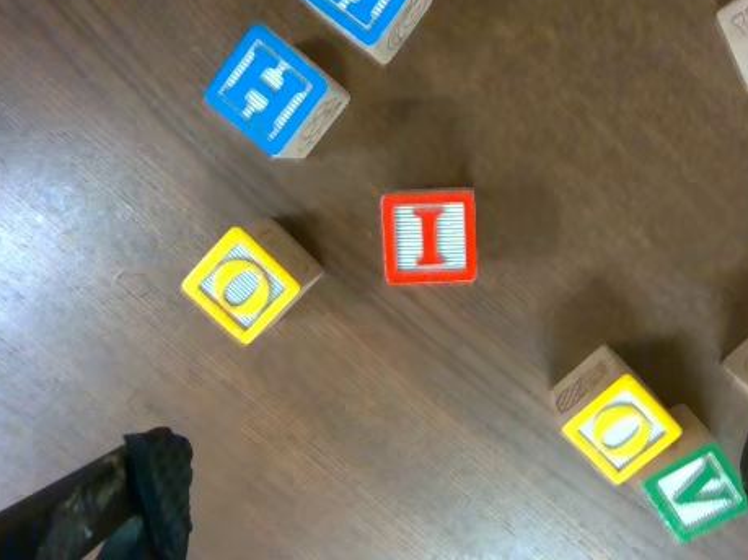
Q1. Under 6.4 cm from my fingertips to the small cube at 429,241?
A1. No.

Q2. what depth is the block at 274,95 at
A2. 16.4 cm.

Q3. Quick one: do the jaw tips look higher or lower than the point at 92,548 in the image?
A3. Higher.

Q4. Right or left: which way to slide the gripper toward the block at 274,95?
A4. Left.

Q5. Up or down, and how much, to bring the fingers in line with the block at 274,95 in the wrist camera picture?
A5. 4.8 cm up.

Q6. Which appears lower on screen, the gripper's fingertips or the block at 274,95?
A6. The gripper's fingertips.

